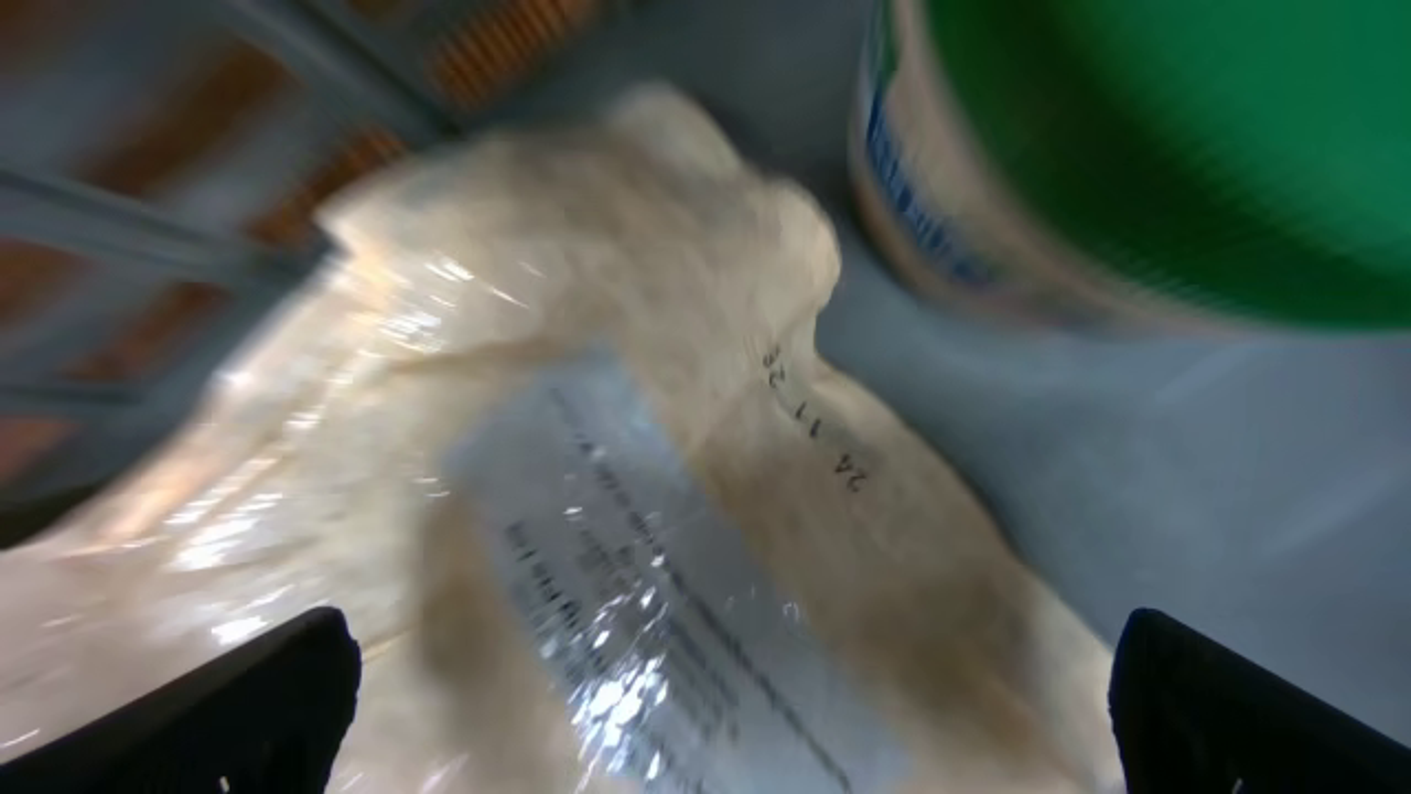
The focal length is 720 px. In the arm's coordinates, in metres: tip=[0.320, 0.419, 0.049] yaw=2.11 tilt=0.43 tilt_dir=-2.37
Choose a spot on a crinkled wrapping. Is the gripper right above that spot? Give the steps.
Crinkled wrapping: at (545, 243)
Going straight down, the gripper lands at: (719, 593)
Error right in the image ≈ -0.028 m
Error up in the image ≈ 0.058 m
Image right, in the arm's axes = (cos(yaw), sin(yaw)) = (cos(2.11), sin(2.11)) = (-0.513, 0.858)
Image up, in the arm's axes = (-sin(yaw), cos(yaw)) = (-0.858, -0.513)
Move = error right × image right + error up × image up = -0.028 × (-0.513, 0.858) + 0.058 × (-0.858, -0.513) = (-0.035, -0.054) m
New position = tip + move = (0.320, 0.419) + (-0.035, -0.054) = (0.285, 0.365) m
Distance to move = √((-0.035)² + (-0.054)²) = 0.064 m
Lined up (within 0.02 m)? 0.064 ≥ 0.02, so no
